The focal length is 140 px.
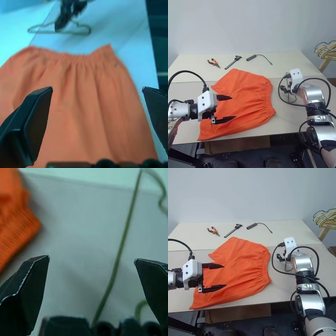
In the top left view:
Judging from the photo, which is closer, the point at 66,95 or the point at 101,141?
the point at 101,141

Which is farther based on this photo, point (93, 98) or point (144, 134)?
point (93, 98)

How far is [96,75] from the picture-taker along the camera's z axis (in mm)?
274

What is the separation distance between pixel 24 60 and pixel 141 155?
32.3 centimetres

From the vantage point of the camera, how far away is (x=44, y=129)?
8.7 cm

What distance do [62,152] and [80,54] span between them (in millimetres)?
246

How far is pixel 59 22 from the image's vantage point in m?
0.375

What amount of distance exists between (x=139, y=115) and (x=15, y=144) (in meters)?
0.182

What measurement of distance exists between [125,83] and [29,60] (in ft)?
0.782

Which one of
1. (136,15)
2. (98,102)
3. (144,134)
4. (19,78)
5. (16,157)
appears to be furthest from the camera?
(136,15)

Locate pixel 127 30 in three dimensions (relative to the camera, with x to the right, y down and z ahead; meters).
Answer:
(0.117, -0.144, 0.373)

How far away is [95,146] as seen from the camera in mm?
191

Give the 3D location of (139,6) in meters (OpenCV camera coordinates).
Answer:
(0.173, -0.245, 0.431)

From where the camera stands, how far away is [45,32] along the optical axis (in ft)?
1.643

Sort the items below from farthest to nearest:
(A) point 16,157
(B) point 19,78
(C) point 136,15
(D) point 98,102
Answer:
(C) point 136,15, (B) point 19,78, (D) point 98,102, (A) point 16,157

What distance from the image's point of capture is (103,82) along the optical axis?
26.0 cm

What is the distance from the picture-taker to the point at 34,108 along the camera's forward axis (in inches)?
2.78

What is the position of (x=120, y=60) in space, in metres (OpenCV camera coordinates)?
(0.075, -0.048, 0.283)

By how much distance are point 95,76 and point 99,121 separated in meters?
0.096

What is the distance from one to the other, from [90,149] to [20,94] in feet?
0.643

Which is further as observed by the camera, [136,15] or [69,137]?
[136,15]

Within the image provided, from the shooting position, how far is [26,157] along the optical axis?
6.8 cm

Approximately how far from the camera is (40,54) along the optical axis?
361 mm
